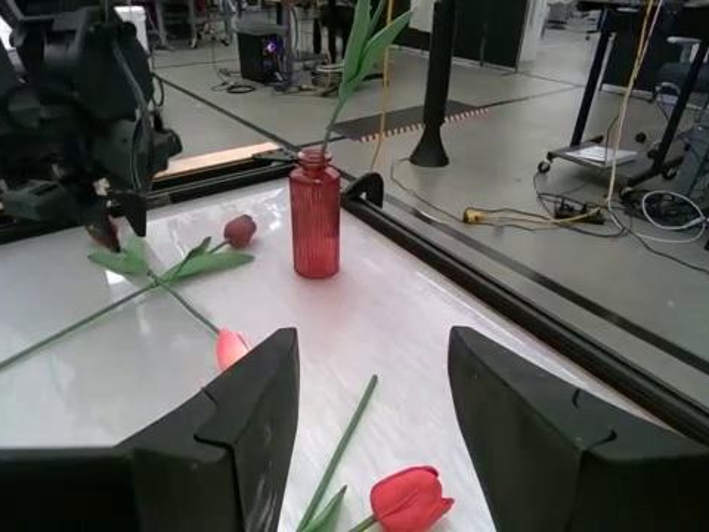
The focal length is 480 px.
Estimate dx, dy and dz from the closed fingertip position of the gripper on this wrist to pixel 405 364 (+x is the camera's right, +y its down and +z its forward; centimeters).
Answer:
(3.9, 6.6, 30.6)

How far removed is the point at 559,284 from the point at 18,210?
80.87 inches

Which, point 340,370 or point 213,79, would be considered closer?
point 340,370

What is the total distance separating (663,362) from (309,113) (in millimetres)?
3313

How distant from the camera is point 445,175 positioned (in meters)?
3.107

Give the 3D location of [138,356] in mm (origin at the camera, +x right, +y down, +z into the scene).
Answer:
(-192, 81, 412)

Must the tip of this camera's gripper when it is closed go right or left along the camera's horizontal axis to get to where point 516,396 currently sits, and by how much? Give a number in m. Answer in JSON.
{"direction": "right", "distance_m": 0.020}

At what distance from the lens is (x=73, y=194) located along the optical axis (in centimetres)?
41.9

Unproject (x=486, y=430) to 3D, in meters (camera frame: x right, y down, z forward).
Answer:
(0.023, 0.029, 0.086)

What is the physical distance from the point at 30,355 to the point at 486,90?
5151 mm

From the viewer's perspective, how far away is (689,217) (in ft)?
8.649

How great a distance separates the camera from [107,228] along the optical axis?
0.471m

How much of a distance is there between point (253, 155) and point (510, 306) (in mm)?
506

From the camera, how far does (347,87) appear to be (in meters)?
0.433

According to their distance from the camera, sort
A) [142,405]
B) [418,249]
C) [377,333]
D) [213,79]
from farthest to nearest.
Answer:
[213,79], [418,249], [377,333], [142,405]

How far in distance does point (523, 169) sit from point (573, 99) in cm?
190.7

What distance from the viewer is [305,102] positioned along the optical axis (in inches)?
174.39

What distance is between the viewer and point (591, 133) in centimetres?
353.4

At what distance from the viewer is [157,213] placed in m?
0.652

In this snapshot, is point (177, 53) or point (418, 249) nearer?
point (418, 249)

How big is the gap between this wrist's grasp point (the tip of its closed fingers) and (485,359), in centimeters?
2.9

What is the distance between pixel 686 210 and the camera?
2673mm

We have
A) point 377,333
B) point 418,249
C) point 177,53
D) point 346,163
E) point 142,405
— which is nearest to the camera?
point 142,405

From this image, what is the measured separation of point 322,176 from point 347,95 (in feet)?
0.265

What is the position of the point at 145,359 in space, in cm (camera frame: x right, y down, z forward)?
(-18.4, 8.2, 40.9)

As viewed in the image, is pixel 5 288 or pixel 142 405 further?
pixel 5 288

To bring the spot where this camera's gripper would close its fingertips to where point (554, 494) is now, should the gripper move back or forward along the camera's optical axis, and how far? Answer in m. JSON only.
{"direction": "back", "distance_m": 0.044}
